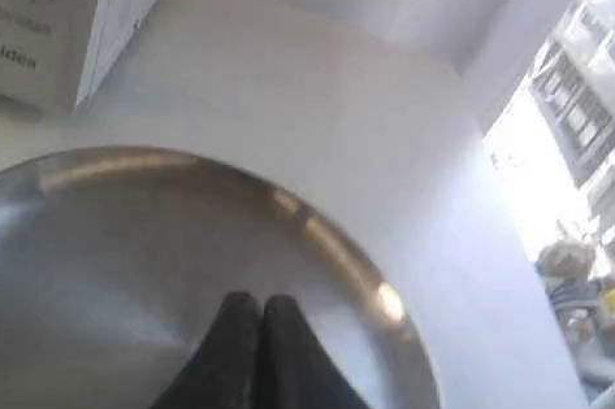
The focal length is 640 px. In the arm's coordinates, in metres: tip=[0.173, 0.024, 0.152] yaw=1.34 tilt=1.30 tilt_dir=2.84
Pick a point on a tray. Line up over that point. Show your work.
Tray: pixel (44, 278)
Going straight down, the gripper lands: below the image
Offset right in the image ≈ -0.060 m
Offset up in the image ≈ 0.139 m
Image right, in the arm's axes = (cos(yaw), sin(yaw)) = (cos(1.34), sin(1.34)) = (0.229, 0.973)
Image up, in the arm's axes = (-sin(yaw), cos(yaw)) = (-0.973, 0.229)
Move = offset right × image right + offset up × image up = -0.060 × (0.229, 0.973) + 0.139 × (-0.973, 0.229) = (-0.149, -0.027) m
Goal = tip + move = (0.173, 0.024) + (-0.149, -0.027) = (0.024, -0.003) m
Distance to move = √((-0.149)² + (-0.027)²) = 0.151 m
Lined up before moving (within 0.02 m)? 0.151 ≥ 0.02, so no
